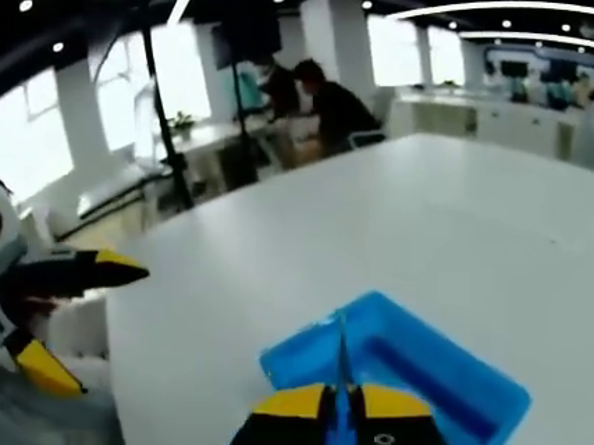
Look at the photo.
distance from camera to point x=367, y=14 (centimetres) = 363.1
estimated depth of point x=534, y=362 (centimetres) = 18.3
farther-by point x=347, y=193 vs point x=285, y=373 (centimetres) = 39.8
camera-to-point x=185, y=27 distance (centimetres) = 306.9
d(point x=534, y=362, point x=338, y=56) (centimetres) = 374.2
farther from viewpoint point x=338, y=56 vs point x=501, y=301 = point x=338, y=56
